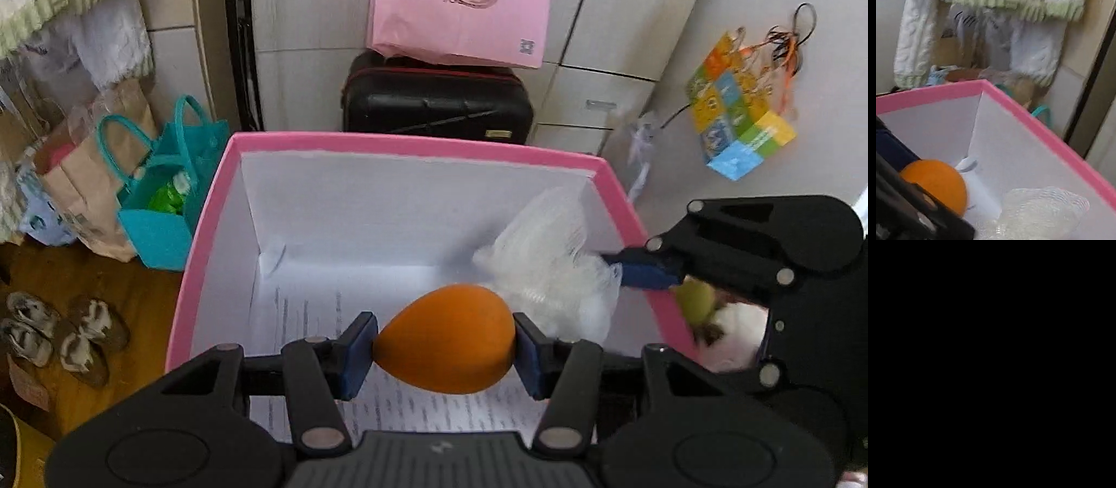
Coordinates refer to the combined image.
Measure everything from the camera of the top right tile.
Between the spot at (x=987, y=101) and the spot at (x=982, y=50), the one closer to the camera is the spot at (x=987, y=101).
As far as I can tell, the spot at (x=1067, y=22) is 41.3 inches from the camera.
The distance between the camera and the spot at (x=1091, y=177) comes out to 7.7 inches.
